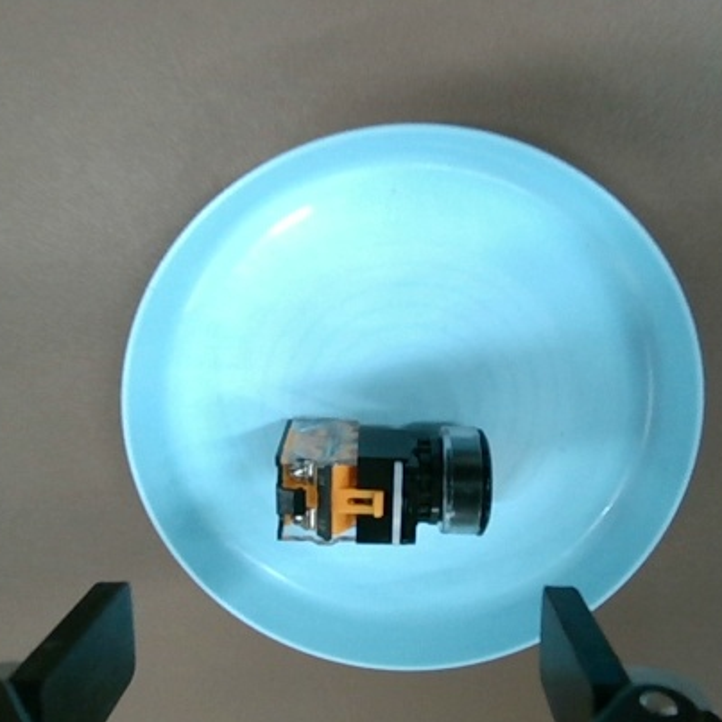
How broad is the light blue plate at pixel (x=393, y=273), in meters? 0.183 meters
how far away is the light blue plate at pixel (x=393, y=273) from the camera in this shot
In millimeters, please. 220 millimeters
